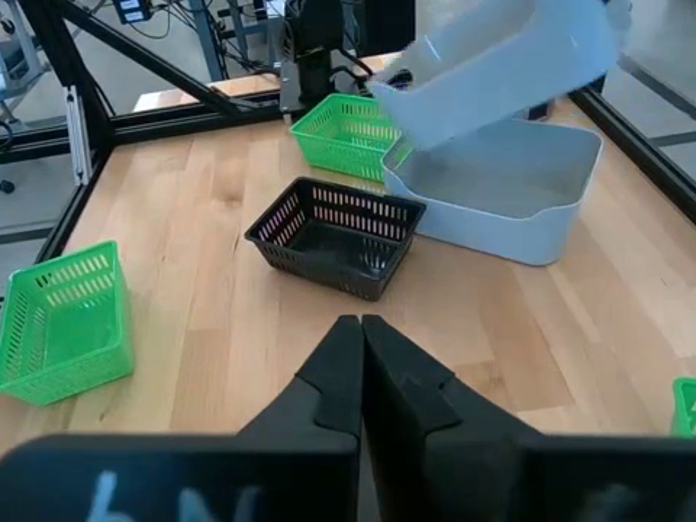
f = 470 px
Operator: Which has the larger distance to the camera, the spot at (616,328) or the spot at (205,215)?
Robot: the spot at (205,215)
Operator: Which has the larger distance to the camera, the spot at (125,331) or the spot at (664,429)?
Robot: the spot at (125,331)
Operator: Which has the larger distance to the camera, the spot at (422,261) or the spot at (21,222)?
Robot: the spot at (21,222)
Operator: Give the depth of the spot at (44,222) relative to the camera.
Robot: ~197.6 cm
